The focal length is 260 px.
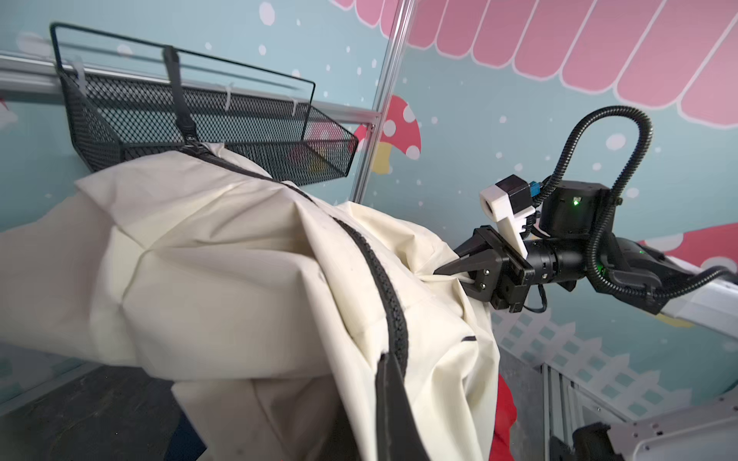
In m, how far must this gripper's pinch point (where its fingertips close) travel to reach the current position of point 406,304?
0.040

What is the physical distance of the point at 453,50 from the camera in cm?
68.2

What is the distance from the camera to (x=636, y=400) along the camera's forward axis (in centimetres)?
63.5

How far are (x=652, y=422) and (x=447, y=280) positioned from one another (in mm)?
433

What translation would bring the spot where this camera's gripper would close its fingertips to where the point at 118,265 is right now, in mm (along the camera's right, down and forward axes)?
(-104, -35, 10)

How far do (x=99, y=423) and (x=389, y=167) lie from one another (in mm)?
803

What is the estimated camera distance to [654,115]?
1.692 ft

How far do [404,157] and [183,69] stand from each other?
58.6 cm

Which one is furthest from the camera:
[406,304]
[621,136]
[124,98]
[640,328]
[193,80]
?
[640,328]

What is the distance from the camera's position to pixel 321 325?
0.077 meters

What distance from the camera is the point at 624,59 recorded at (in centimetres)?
52.0

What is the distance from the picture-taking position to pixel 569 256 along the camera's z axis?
317 millimetres

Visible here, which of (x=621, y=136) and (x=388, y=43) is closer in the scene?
(x=621, y=136)

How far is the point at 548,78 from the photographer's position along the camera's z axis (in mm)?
591

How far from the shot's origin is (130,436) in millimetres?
370

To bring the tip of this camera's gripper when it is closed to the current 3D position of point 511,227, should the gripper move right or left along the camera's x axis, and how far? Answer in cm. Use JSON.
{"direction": "right", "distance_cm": 15.6}

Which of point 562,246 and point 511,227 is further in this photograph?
point 562,246

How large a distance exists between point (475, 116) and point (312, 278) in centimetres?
73.0

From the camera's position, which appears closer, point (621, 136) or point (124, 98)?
point (124, 98)

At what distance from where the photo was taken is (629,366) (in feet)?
2.061

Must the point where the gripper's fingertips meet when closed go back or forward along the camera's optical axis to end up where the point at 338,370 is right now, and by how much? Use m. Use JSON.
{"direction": "back", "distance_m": 0.025}

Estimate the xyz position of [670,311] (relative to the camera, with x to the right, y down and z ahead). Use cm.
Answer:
(35.7, 9.9, 30.8)

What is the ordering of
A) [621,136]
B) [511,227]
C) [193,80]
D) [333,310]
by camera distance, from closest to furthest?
[333,310], [511,227], [193,80], [621,136]

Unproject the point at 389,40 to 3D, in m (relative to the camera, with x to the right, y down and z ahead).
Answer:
(0.050, -0.489, 0.735)

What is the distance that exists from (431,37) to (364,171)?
1.343 feet

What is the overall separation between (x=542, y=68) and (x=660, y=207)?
0.372m

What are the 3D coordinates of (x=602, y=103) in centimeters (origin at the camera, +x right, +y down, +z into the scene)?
(49.3, -24.3, 55.2)
